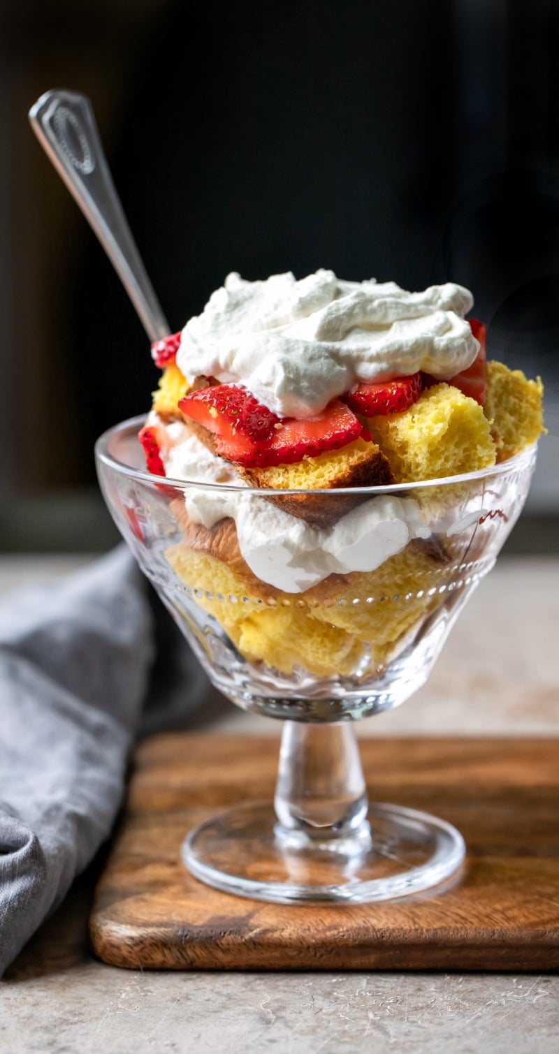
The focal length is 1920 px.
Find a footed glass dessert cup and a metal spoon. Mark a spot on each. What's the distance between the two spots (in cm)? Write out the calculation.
Footed glass dessert cup: at (316, 650), depth ≈ 46.9 cm
Metal spoon: at (96, 194), depth ≈ 54.3 cm
Gap in the image plane ≈ 13.8 cm
Depth gap = 54.3 − 46.9 = 7.4 cm
Total distance = √(gap in the image plane² + depth gap²) = √(13.8² + 7.4²) = 15.7 cm
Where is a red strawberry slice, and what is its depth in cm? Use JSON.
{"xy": [265, 427], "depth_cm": 45.4}
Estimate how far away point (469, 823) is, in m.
0.534
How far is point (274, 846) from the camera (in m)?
0.517
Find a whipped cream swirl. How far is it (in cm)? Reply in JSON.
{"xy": [325, 337], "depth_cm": 46.6}
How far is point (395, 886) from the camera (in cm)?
49.0
